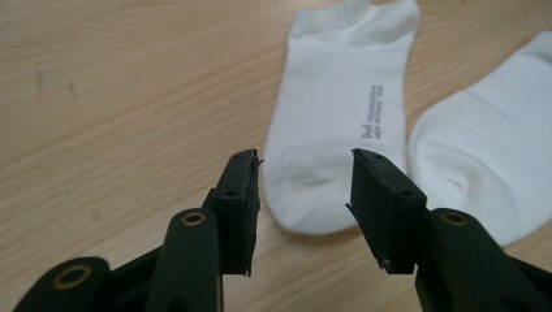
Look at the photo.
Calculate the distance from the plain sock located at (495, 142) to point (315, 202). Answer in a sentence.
I'd say 11.5 centimetres.
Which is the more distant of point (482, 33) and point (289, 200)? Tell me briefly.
Probably point (482, 33).
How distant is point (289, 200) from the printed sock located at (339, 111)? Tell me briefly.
Looks like 6.8 centimetres.
